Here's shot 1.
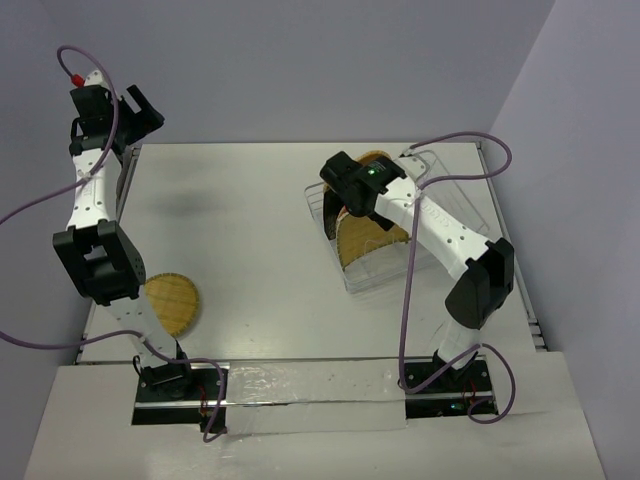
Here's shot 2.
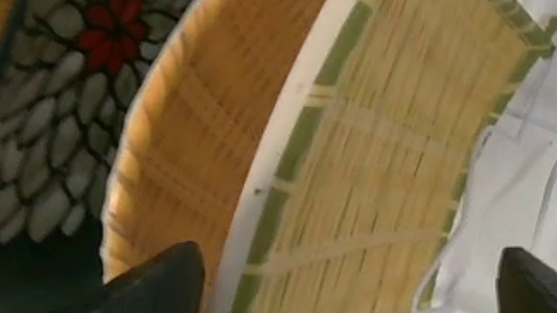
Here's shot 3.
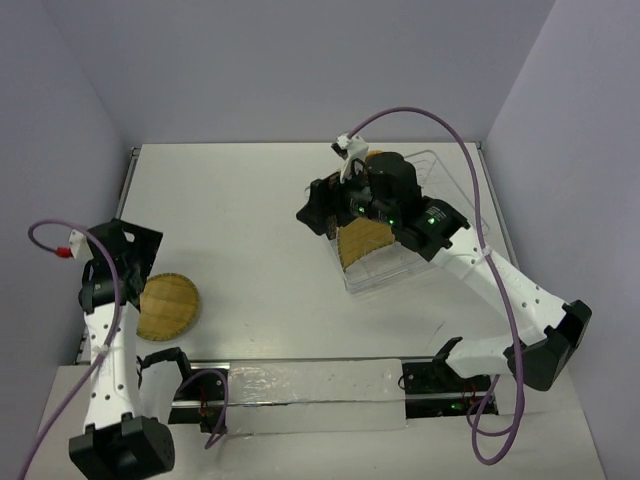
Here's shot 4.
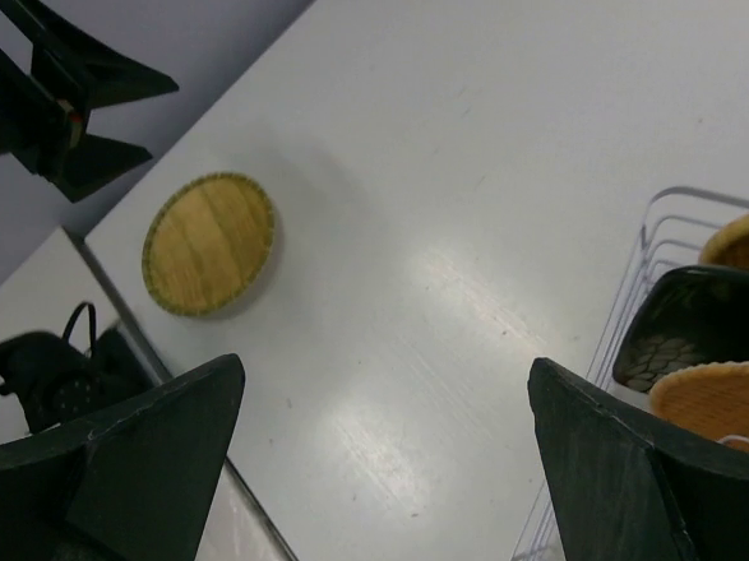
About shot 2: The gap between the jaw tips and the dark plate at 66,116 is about 0.11 m.
